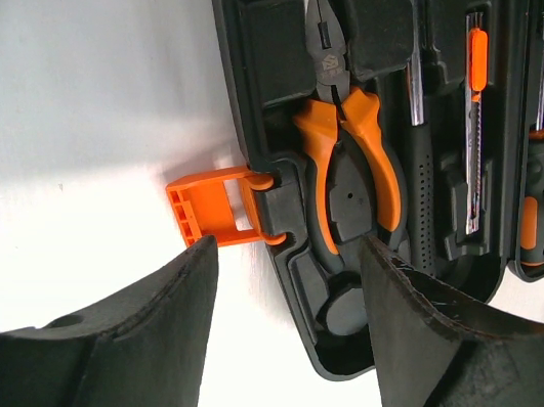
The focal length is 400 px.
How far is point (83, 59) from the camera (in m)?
0.153
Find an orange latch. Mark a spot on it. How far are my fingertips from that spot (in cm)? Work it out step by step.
Where the fingertips would meet: at (288, 246), depth ≈ 14.9 cm
Orange latch: at (199, 198), depth ≈ 18.3 cm
Ahead = object depth - fingertip depth = 18.3 - 14.9 = 3.4 cm
Right of the fingertips ≈ -4.1 cm
Down from the fingertips ≈ -1.8 cm
Total distance = √(ahead² + right² + down²) = √(3.4² + (-4.1)² + (-1.8)²) = 5.6 cm
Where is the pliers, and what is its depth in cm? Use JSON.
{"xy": [344, 106], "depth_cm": 17.9}
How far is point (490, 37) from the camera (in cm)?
19.7
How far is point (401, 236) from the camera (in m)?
0.218
